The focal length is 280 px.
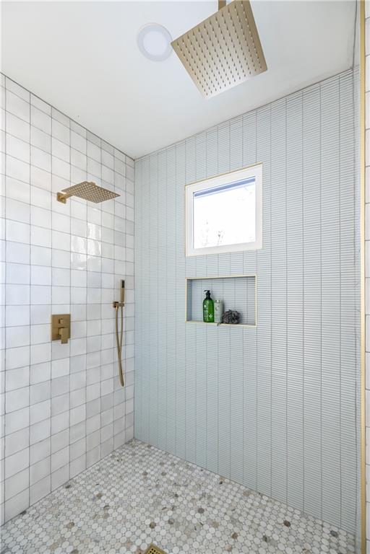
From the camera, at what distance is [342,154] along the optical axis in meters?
1.54

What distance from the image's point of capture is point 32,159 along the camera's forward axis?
1.72 m

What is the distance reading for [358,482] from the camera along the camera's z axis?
54.1 inches

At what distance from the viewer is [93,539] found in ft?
4.66

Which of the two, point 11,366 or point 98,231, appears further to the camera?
point 98,231

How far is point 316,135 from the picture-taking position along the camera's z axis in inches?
64.2

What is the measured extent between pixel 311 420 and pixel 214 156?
1.84 metres

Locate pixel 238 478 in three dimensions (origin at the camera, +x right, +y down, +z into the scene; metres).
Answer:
(0.35, 1.34, 1.85)

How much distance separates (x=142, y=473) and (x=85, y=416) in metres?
0.56

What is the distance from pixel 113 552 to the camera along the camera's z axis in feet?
4.44

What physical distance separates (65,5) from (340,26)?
4.09ft

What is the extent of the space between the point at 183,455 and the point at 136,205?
2070 mm

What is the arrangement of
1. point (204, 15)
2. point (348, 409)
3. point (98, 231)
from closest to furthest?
1. point (204, 15)
2. point (348, 409)
3. point (98, 231)

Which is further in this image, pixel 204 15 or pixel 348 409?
pixel 348 409

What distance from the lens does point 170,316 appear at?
7.28 feet

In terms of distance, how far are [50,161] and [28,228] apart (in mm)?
487

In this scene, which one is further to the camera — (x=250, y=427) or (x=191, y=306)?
(x=191, y=306)

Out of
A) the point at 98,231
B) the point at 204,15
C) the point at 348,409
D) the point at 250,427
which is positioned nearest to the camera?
the point at 204,15

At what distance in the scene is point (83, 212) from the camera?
2.04m

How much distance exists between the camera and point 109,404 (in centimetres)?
221

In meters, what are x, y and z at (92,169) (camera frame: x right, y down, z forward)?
(-0.71, -0.83, 2.13)

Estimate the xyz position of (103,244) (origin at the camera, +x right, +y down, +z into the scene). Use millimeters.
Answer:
(-641, -259, 2195)

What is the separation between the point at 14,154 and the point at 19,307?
899 millimetres
